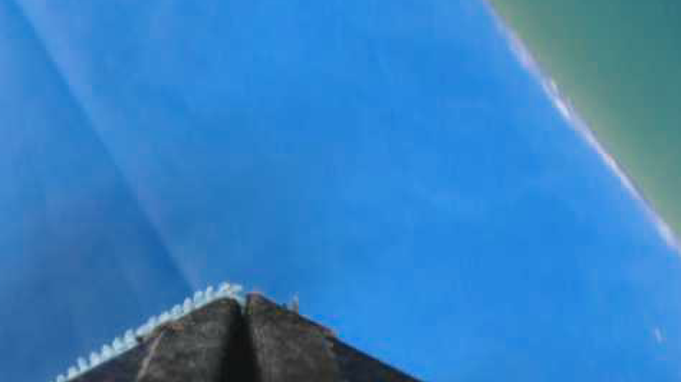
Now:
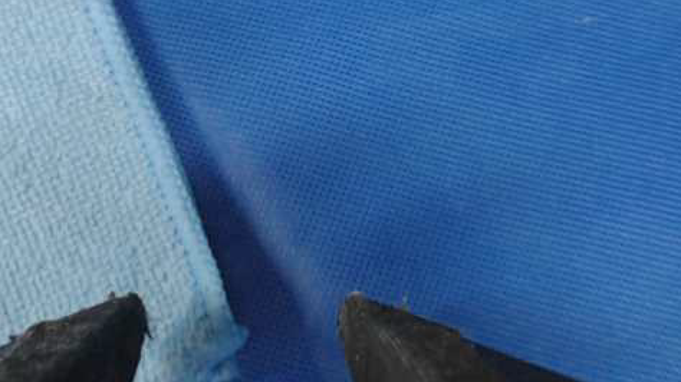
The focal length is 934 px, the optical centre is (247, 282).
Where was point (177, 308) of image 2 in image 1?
out of view
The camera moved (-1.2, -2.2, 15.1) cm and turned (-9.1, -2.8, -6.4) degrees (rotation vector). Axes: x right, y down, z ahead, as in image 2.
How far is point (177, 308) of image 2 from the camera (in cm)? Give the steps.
Same point in image 1: out of view, so can't triangulate
Depth by eye ≈ 18.1 cm
